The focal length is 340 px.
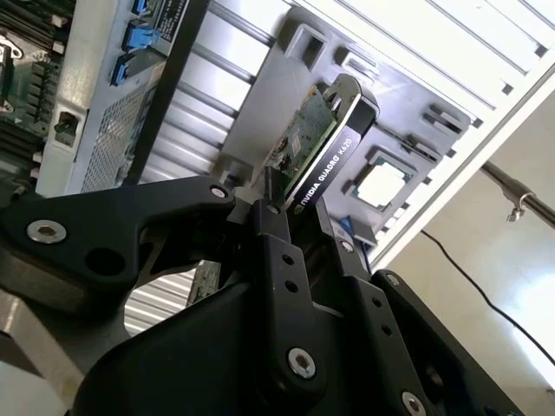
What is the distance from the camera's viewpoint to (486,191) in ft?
4.657

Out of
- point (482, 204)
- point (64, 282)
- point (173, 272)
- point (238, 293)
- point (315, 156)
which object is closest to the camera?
point (64, 282)

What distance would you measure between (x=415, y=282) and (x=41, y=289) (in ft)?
5.906

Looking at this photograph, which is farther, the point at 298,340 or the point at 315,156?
the point at 315,156

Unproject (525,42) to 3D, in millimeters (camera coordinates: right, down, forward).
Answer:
(237, -157, 324)

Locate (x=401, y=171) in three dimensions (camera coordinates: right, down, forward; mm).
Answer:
(135, -39, 370)

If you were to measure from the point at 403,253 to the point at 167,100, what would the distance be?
56.98 inches

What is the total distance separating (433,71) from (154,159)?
0.305m

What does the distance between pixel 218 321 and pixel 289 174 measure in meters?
0.079

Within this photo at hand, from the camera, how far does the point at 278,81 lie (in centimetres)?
33.5

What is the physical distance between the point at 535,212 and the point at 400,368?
0.564 m

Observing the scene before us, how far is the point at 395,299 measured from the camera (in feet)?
0.346

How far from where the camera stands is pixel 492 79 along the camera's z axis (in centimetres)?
34.0

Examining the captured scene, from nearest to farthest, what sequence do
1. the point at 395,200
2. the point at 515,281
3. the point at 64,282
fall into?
the point at 64,282, the point at 395,200, the point at 515,281

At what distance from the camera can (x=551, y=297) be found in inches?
70.54

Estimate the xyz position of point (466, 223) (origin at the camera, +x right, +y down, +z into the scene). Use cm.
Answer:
(83.7, 7.0, 150.4)

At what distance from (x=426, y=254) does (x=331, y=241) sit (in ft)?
5.319

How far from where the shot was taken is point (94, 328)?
0.213 feet

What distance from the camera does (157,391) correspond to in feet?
0.175

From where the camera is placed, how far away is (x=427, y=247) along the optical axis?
5.114ft

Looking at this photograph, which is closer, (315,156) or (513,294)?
(315,156)

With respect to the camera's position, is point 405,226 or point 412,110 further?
point 405,226

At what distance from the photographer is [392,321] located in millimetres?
86
